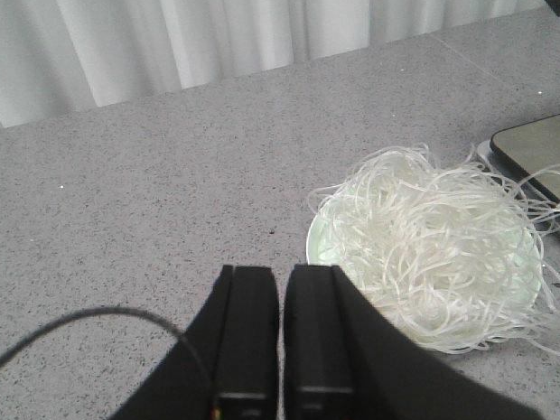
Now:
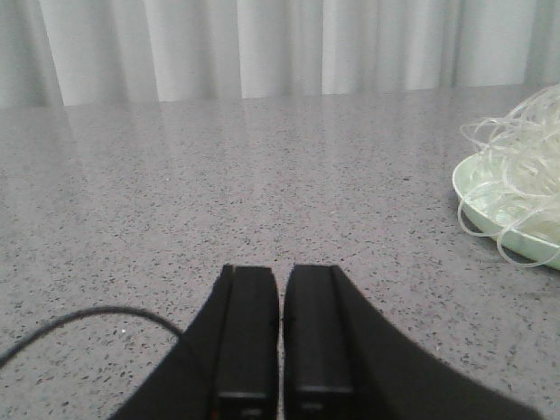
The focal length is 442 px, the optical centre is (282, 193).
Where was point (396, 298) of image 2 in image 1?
hidden
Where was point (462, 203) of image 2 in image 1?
hidden
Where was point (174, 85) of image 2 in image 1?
[15, 105]
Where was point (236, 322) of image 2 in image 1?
on the gripper
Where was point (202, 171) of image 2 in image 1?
[79, 256]
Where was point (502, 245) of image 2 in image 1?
hidden
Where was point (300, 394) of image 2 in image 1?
on the gripper
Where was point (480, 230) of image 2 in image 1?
hidden
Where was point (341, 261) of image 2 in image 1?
hidden
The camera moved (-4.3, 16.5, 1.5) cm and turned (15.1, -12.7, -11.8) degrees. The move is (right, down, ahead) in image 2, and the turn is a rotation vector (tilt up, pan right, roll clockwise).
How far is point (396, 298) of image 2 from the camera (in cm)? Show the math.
In image 1: hidden, so can't triangulate
Estimated depth ≈ 23.8 cm
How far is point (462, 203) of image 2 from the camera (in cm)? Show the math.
In image 1: hidden, so can't triangulate
Estimated depth ≈ 30.0 cm
